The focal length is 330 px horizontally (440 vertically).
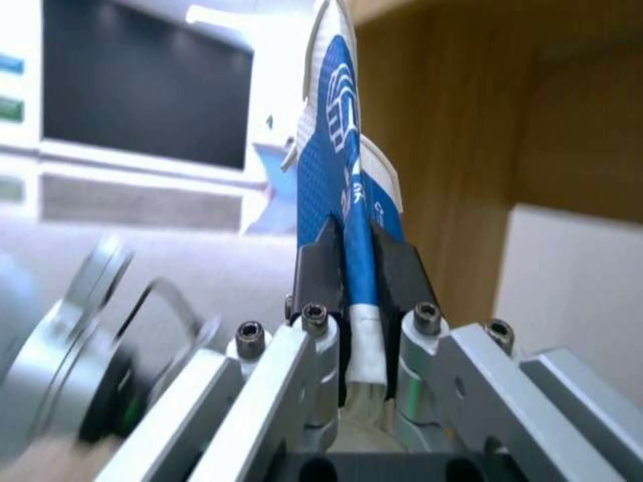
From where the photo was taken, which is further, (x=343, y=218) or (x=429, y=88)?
(x=429, y=88)

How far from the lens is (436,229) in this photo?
1.398 feet

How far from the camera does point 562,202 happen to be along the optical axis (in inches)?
16.39

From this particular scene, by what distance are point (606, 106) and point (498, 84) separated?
0.118 meters

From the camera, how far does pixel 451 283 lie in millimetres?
460

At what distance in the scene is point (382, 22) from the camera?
1.067 feet

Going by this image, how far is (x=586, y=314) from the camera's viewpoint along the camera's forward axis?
0.674m

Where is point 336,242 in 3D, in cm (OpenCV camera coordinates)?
(0.5, 0.0, 12.4)

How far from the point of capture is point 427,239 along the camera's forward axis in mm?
423

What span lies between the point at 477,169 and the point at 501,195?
65 mm

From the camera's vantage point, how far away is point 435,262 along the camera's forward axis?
43.8cm

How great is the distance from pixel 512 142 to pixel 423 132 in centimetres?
16.7

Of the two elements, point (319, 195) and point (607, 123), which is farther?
point (607, 123)

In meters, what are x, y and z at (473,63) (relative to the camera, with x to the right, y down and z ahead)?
(0.184, -0.162, 0.391)

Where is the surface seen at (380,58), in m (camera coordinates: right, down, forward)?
(0.060, -0.144, 0.339)

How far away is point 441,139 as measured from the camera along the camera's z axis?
396 millimetres

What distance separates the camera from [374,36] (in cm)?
33.1

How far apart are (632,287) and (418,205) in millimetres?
528

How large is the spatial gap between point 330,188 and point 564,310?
2.582ft

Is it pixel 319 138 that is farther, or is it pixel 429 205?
pixel 429 205

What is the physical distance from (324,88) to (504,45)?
14.52 inches
